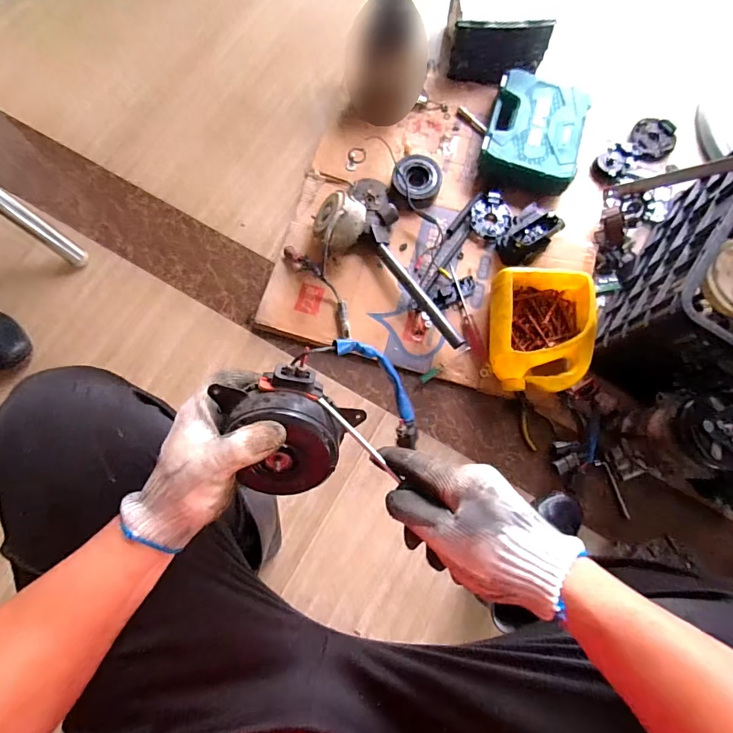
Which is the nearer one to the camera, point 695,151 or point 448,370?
point 448,370

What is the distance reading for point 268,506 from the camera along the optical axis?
2.190 feet

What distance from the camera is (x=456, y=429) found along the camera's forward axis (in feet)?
2.632

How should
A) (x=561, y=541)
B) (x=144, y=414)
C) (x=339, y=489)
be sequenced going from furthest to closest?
1. (x=339, y=489)
2. (x=144, y=414)
3. (x=561, y=541)

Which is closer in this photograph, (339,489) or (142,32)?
(339,489)

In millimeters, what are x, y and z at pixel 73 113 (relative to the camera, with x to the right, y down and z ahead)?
(-689, -594, 994)

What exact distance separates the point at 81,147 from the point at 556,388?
1160 mm

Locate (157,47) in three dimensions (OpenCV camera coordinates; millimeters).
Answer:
(-519, -790, 1052)

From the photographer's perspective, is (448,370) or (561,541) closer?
(561,541)

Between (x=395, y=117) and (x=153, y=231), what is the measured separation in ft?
1.808

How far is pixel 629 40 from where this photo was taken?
1.103 m

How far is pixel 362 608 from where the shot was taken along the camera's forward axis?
721 millimetres

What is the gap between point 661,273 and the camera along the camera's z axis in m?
0.714

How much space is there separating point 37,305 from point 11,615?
773 millimetres

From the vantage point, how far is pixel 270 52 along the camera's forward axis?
1.046 m

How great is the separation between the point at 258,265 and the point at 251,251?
0.034 meters

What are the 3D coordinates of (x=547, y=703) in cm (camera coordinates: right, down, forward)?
(14.3, 26.8, 31.7)

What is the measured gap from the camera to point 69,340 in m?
0.817

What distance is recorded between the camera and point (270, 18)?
108.9cm

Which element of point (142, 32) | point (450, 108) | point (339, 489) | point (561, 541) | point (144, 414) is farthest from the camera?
point (142, 32)

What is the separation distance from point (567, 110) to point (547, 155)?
124mm

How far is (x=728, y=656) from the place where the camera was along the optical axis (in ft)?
0.785

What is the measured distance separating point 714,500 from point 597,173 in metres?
0.708
